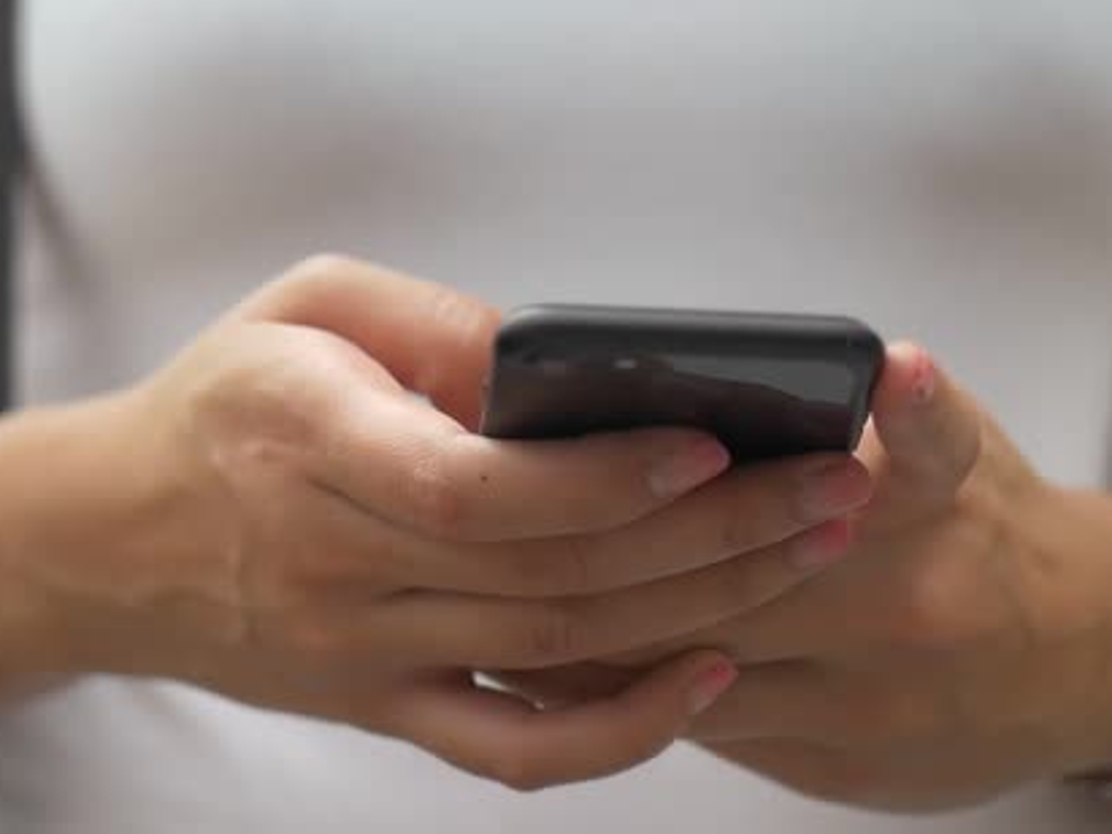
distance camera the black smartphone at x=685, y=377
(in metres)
Depth: 0.421 m.

